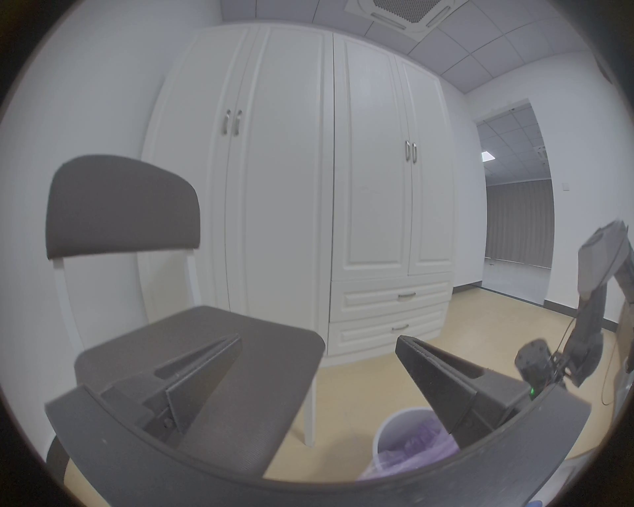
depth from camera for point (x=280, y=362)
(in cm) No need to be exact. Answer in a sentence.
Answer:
Along the camera's viewing axis, point (x=280, y=362) is 23 centimetres out.
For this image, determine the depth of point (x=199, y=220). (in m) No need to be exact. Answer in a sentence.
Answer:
Looking through the camera, point (x=199, y=220) is about 0.42 metres away.
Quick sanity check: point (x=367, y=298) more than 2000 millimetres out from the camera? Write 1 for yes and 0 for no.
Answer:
0
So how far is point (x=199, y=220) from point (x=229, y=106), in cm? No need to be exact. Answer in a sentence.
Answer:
A straight line from point (x=199, y=220) to point (x=229, y=106) would be 49 centimetres long.
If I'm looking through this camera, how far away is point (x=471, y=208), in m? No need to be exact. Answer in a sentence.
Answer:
From the viewpoint of this photo, point (x=471, y=208) is 1.58 metres away.
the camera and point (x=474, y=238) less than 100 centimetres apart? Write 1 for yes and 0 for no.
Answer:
0
